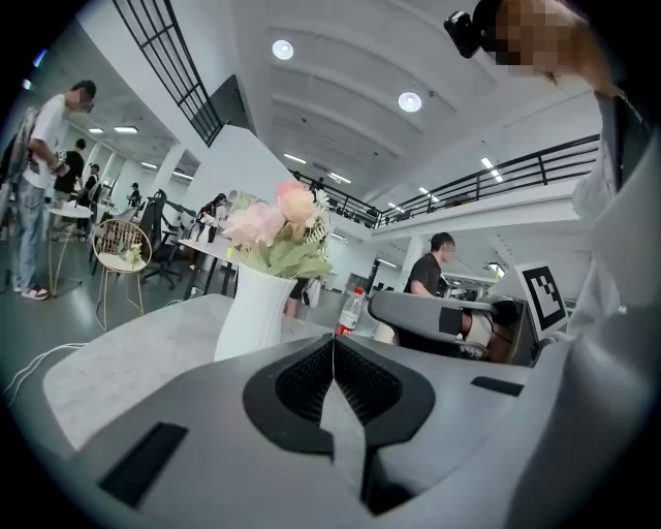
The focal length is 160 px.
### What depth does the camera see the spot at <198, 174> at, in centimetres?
290.5 centimetres

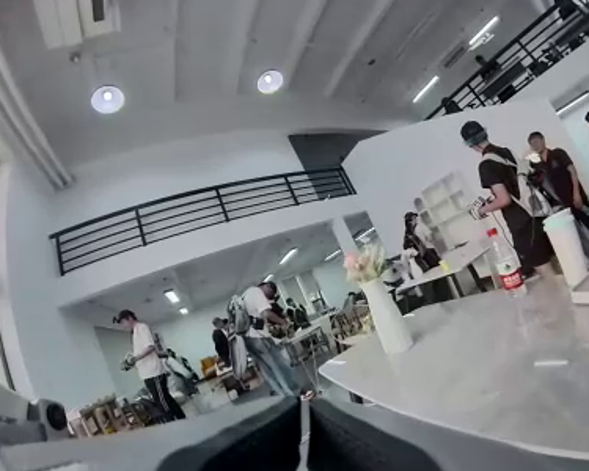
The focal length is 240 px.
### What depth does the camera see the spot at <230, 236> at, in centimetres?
412.8 centimetres

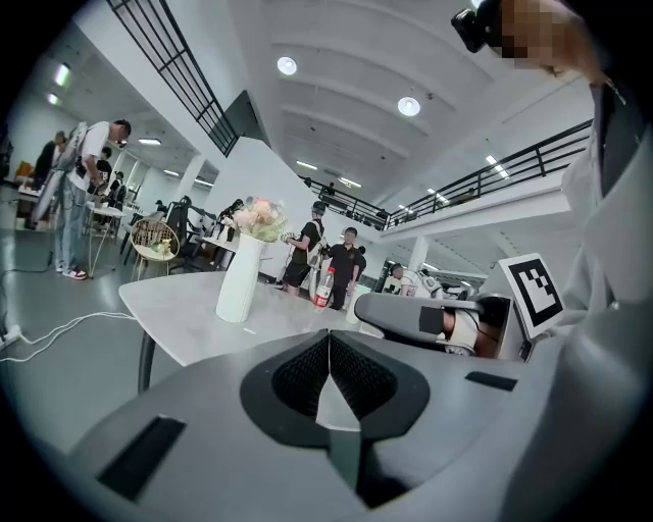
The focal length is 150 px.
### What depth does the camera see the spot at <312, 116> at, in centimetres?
481.2 centimetres

